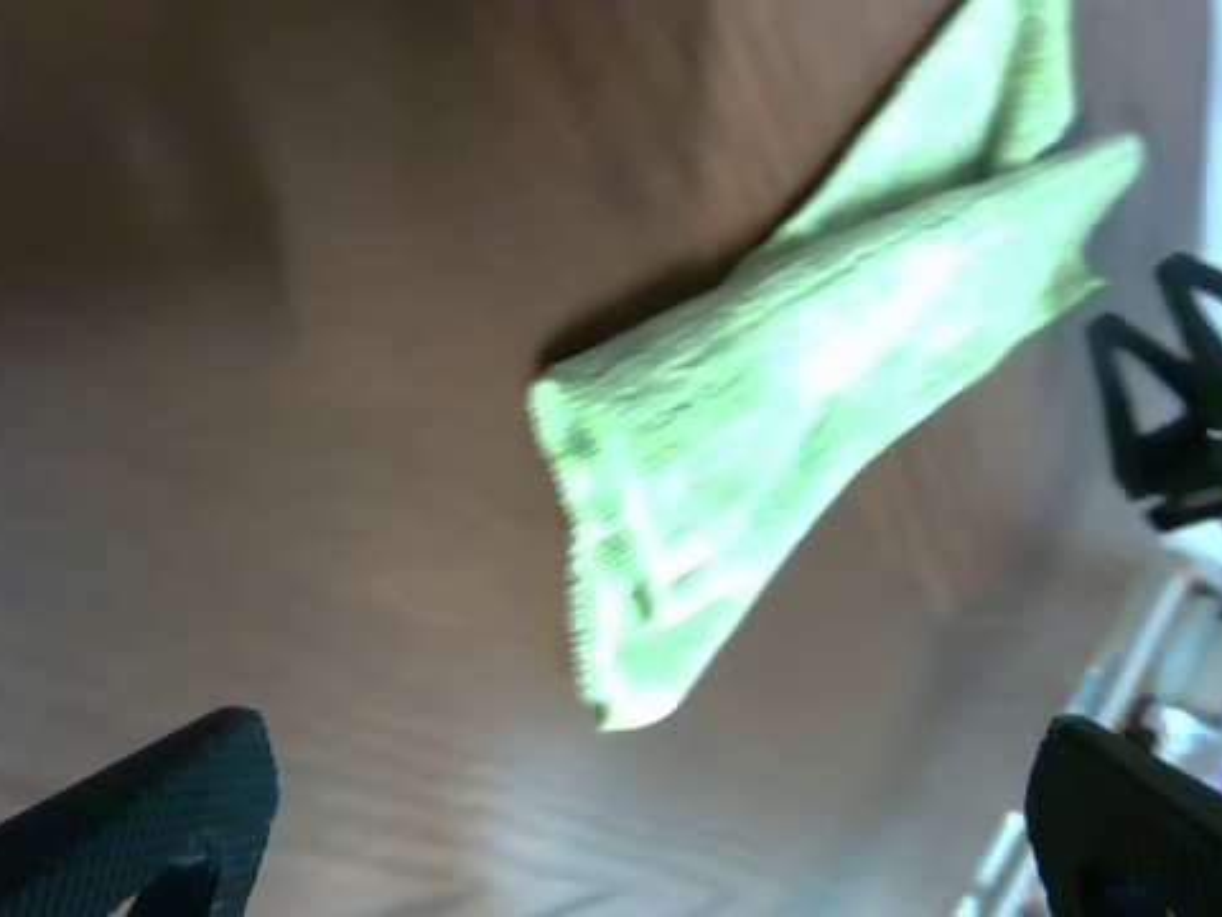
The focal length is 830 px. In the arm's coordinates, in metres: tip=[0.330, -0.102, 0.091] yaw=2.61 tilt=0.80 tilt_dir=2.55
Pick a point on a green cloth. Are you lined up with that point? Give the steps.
Green cloth: at (714, 421)
Where the gripper would land if it went straight down: (249, 452)
Error right in the picture ≈ 0.099 m
Error up in the picture ≈ -0.016 m (measured parallel to the ground, though from here the point appears above the landing spot)
Picture right, in the arm's axes = (cos(yaw), sin(yaw)) = (cos(2.61), sin(2.61)) = (-0.862, 0.507)
Picture up, in the arm's axes = (-sin(yaw), cos(yaw)) = (-0.507, -0.862)
Move = error right × picture right + error up × picture up = 0.099 × (-0.862, 0.507) + (-0.016) × (-0.507, -0.862) = (-0.077, 0.064) m
Target = tip + move = (0.330, -0.102) + (-0.077, 0.064) = (0.253, -0.038) m
Length of the move = √((-0.077)² + 0.064²) = 0.100 m
Lined up (within 0.02 m)? 0.100 ≥ 0.02, so no
